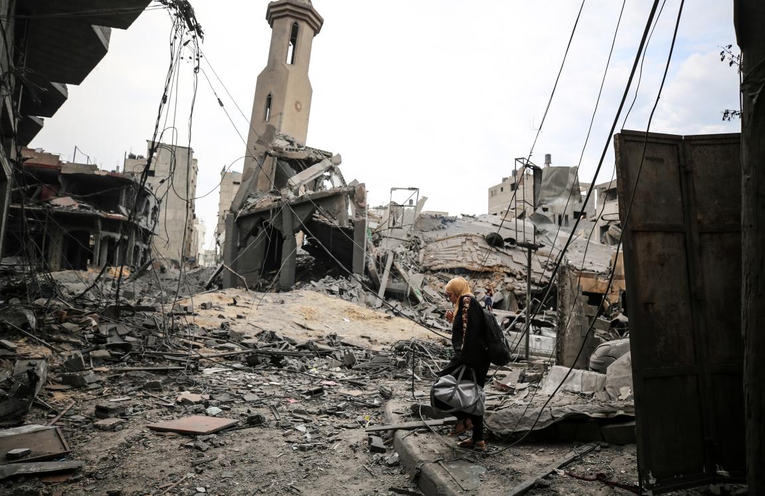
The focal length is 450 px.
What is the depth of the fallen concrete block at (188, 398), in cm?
568.0
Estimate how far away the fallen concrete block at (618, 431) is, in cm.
393.2
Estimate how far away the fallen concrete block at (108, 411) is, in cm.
496.9
